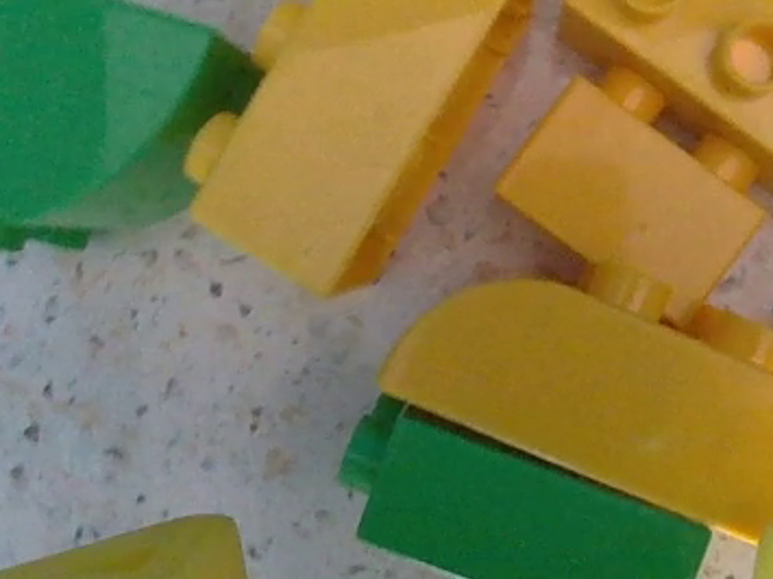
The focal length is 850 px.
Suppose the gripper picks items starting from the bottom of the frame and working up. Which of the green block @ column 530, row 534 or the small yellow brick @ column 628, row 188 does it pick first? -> the green block
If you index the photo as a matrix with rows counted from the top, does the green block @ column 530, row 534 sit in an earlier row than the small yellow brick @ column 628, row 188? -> no
